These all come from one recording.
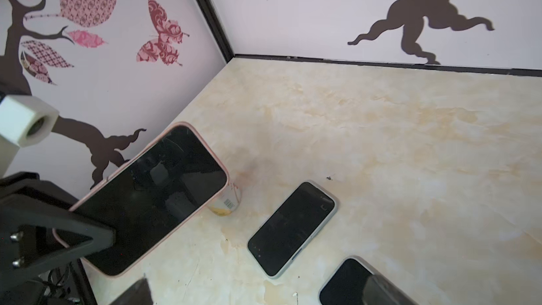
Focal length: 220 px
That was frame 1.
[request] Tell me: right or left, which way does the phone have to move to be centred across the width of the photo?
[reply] Right.
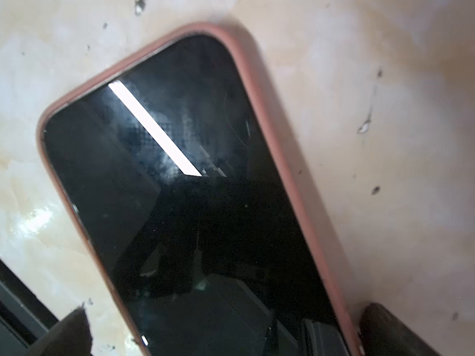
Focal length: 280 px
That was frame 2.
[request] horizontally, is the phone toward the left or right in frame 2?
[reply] Left.
